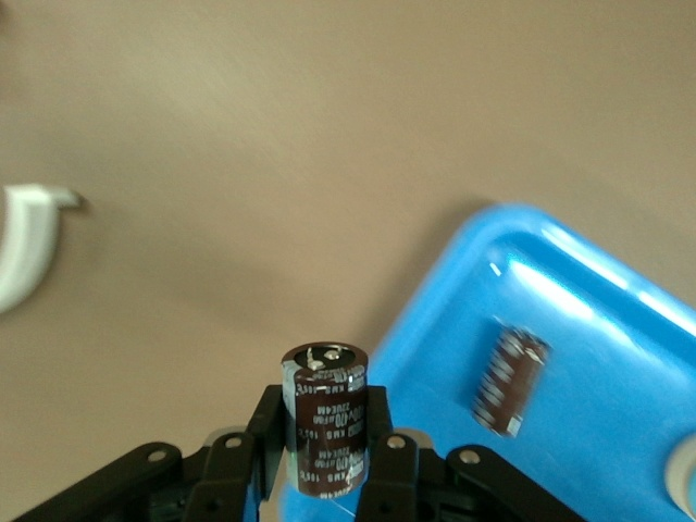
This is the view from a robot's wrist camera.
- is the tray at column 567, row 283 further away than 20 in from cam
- no
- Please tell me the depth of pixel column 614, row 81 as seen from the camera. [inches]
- 10.2 in
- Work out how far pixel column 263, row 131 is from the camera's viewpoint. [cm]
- 27.8 cm
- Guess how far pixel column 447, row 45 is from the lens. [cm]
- 26.4 cm
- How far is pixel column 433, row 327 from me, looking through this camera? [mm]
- 280 mm
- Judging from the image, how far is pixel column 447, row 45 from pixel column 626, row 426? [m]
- 0.275 m
